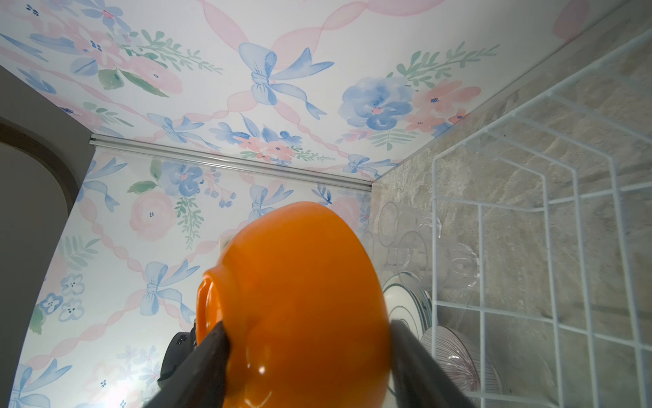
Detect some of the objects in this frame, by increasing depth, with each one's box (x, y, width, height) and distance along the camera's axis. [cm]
black plastic object: [157, 327, 39, 61], 26.8 cm
clear drinking glass: [378, 202, 63, 45], 58.9 cm

